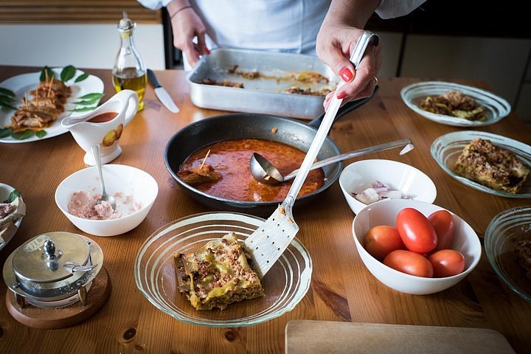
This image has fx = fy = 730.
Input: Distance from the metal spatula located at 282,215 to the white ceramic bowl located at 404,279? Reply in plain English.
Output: The distance from the white ceramic bowl located at 404,279 to the metal spatula located at 282,215 is 16.4 cm.
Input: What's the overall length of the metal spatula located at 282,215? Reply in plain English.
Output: Physically, the metal spatula located at 282,215 is about 32.3 cm in length.
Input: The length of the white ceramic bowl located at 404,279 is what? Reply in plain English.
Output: Taking its longest dimension, the white ceramic bowl located at 404,279 measures about 16.0 cm.
